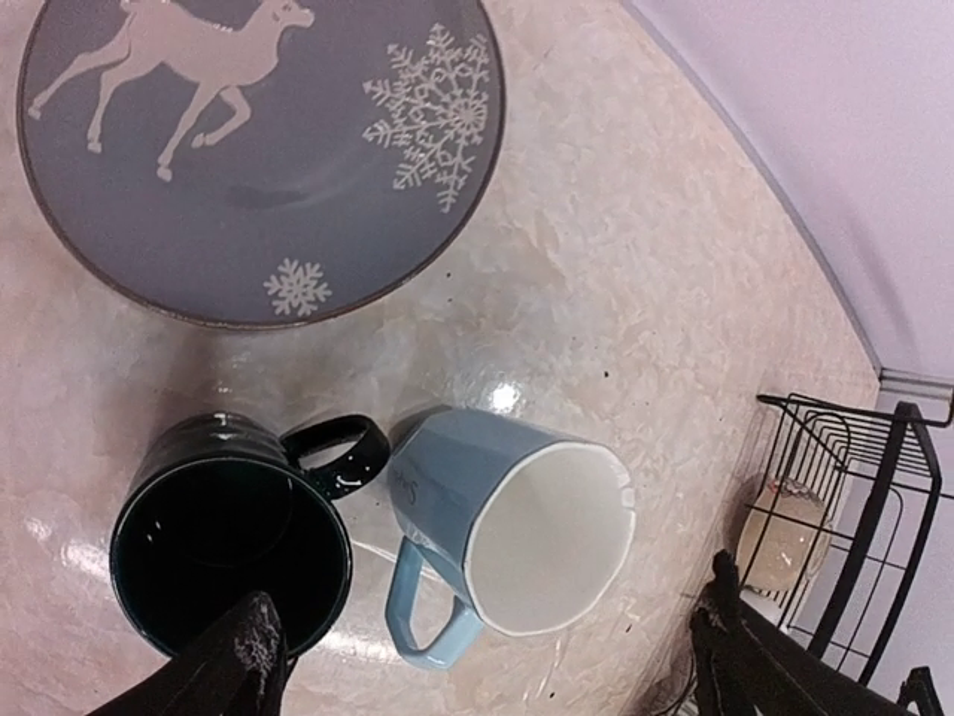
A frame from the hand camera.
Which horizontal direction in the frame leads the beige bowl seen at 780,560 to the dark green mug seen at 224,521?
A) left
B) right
A
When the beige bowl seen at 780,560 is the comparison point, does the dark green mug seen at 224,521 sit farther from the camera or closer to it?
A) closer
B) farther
A
